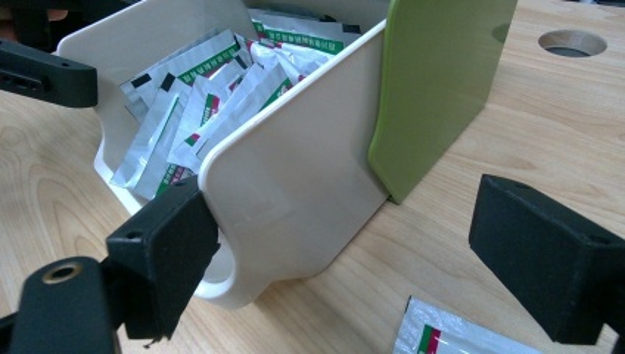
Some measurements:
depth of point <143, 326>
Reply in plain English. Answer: Seen from the camera, point <143, 326> lies at a depth of 2.6 inches.
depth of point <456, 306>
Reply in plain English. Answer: Seen from the camera, point <456, 306> lies at a depth of 6.1 inches.
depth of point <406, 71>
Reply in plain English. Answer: Seen from the camera, point <406, 71> lies at a depth of 4.9 inches.
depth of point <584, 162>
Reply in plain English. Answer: Seen from the camera, point <584, 162> lies at a depth of 7.8 inches.
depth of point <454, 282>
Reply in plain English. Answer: Seen from the camera, point <454, 282> lies at a depth of 6.4 inches.
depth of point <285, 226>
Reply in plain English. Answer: Seen from the camera, point <285, 226> lies at a depth of 4.5 inches.
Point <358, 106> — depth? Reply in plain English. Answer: The estimated depth of point <358, 106> from the camera is 4.4 inches.
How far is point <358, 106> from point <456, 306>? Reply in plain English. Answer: Measured point to point, point <358, 106> and point <456, 306> are 4.4 inches apart.
